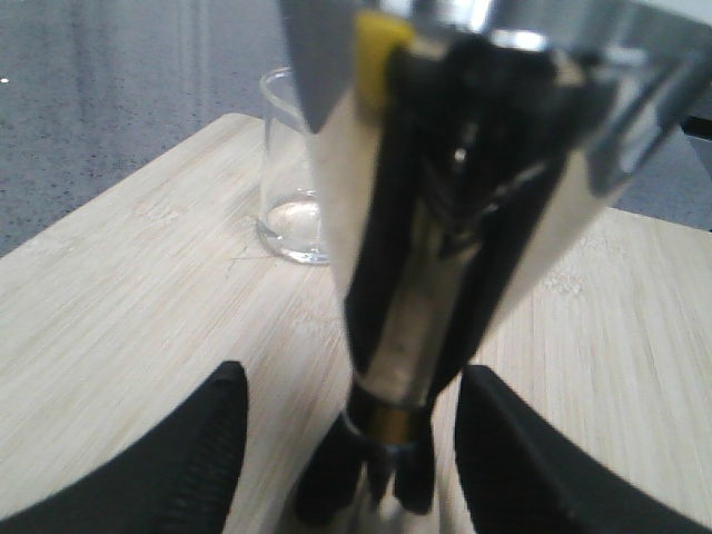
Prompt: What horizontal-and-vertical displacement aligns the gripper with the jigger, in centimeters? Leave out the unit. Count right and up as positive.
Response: +2.0, +5.8

